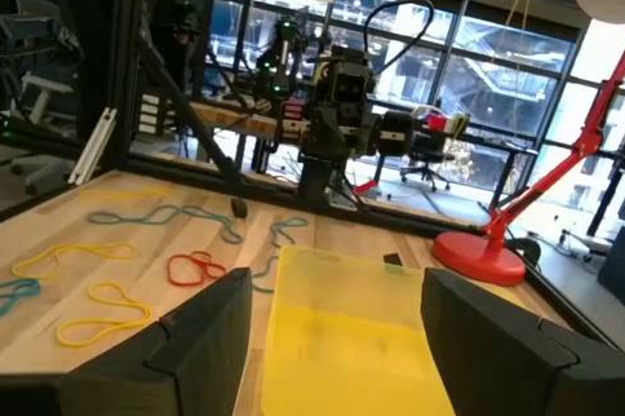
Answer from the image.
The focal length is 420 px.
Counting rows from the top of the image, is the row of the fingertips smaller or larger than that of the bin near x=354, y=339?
Smaller
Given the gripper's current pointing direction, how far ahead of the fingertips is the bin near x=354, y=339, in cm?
~25.9 centimetres
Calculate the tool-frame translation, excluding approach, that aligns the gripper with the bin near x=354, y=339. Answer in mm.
Right by 37 millimetres / down by 206 millimetres
